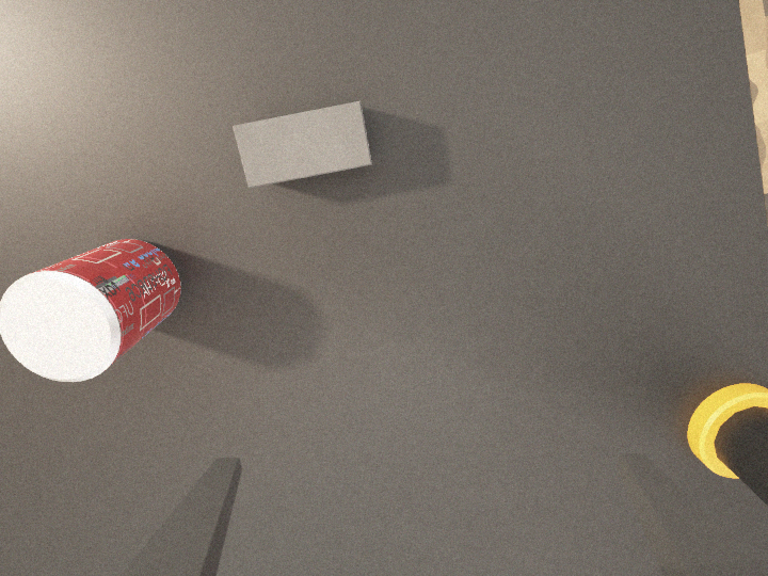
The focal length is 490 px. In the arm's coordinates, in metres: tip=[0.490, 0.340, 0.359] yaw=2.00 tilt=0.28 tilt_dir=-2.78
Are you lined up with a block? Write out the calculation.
Block: at (303, 144)
Where the gripper would land: (385, 225)
Error right in the picture ≈ -0.056 m
Error up in the picture ≈ 0.064 m
Picture right, in the arm's axes = (cos(yaw), sin(yaw)) = (cos(2.00), sin(2.00)) = (-0.416, 0.909)
Picture up, in the arm's axes = (-sin(yaw), cos(yaw)) = (-0.909, -0.416)
Move = error right · picture right + error up · picture up = -0.056 · (-0.416, 0.909) + 0.064 · (-0.909, -0.416) = (-0.035, -0.078) m
Goal = tip + move = (0.490, 0.340) + (-0.035, -0.078) = (0.455, 0.262) m
Distance to move = √((-0.035)² + (-0.078)²) = 0.085 m
Lined up (within 0.02 m)? 0.085 ≥ 0.02, so no
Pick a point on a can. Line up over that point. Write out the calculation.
Can: at (88, 308)
Where the gripper would land: (385, 225)
Error right in the picture ≈ -0.185 m
Error up in the picture ≈ -0.031 m
Picture right, in the arm's axes = (cos(yaw), sin(yaw)) = (cos(2.00), sin(2.00)) = (-0.416, 0.909)
Picture up, in the arm's axes = (-sin(yaw), cos(yaw)) = (-0.909, -0.416)
Move = error right · picture right + error up · picture up = -0.185 · (-0.416, 0.909) + (-0.031) · (-0.909, -0.416) = (0.105, -0.155) m
Goal = tip + move = (0.490, 0.340) + (0.105, -0.155) = (0.595, 0.185) m
Distance to move = √(0.105² + (-0.155)²) = 0.187 m
Lined up to begin with (within 0.02 m)? 0.187 ≥ 0.02, so no
